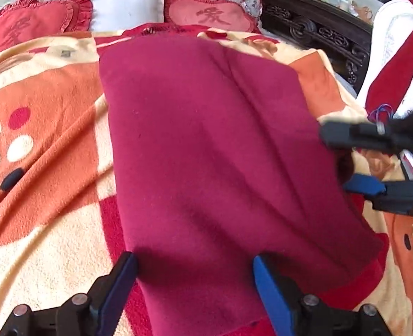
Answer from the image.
Give me the depth of the dark magenta fleece garment @ (210,170).

Maybe 0.132 metres.

Please report how much more distance separates the camera from the surface at (36,44) than from the surface at (112,72).

0.132 metres, approximately.

Out of the surface at (40,243) and the surface at (129,284), which is closer in?

The surface at (129,284) is in front.

Distance of the dark magenta fleece garment @ (210,170) relative to the surface at (196,217)?

They're about 0.030 metres apart.

